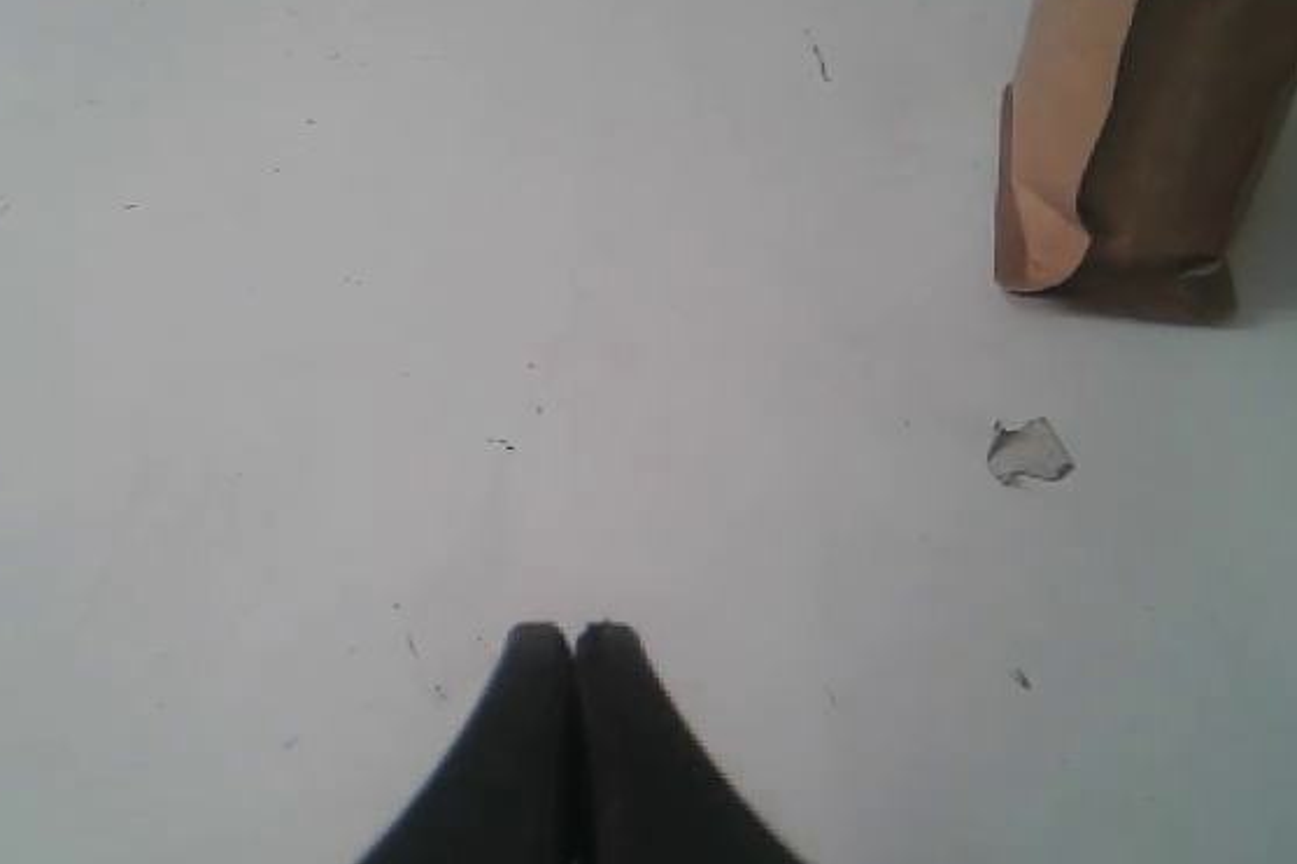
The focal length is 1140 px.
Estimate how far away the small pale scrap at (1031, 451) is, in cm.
28.9
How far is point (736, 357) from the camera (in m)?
0.334
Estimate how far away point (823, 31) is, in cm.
46.8
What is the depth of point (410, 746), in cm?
25.4
